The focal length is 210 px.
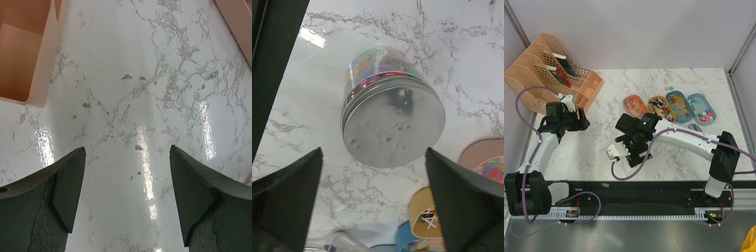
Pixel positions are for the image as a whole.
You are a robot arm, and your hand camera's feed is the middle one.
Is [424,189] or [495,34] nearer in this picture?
[495,34]

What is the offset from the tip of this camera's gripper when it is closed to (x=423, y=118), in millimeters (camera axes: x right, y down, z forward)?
(38, -27, 12)

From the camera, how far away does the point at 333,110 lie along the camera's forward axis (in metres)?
0.265

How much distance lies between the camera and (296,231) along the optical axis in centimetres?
9.7

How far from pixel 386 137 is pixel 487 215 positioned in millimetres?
105

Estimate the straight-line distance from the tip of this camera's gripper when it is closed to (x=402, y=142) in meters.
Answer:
0.034

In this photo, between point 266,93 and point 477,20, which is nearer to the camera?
point 477,20

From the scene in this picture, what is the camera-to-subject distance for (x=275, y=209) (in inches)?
3.06

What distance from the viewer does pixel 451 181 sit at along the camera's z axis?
0.318 feet

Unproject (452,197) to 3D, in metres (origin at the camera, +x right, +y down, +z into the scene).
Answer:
(0.035, 0.033, 0.096)

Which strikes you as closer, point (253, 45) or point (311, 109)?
point (253, 45)

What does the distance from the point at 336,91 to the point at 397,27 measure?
101mm

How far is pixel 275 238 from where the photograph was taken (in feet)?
0.254

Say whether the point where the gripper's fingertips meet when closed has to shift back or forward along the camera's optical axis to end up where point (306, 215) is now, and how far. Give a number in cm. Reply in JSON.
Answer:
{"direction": "back", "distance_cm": 3.9}

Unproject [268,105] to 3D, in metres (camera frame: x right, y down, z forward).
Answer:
(-0.137, -0.025, 0.255)

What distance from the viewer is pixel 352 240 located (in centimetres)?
39.2

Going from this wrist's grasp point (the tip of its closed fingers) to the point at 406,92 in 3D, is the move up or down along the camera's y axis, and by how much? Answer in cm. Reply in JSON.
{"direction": "up", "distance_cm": 4.5}

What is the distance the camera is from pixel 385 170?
33.4cm

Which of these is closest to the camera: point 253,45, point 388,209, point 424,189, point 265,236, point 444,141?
point 265,236

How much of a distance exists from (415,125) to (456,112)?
14.8 centimetres

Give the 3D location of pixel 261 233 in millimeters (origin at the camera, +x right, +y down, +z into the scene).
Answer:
(-39, 36, 68)

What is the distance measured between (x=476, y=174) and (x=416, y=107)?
7.2 cm

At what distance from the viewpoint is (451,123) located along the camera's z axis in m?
0.296

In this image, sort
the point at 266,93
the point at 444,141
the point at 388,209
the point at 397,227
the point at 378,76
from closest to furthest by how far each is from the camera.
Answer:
the point at 378,76, the point at 266,93, the point at 444,141, the point at 388,209, the point at 397,227

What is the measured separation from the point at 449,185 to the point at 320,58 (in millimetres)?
193

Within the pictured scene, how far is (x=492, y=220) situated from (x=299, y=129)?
256 millimetres

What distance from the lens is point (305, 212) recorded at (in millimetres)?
110
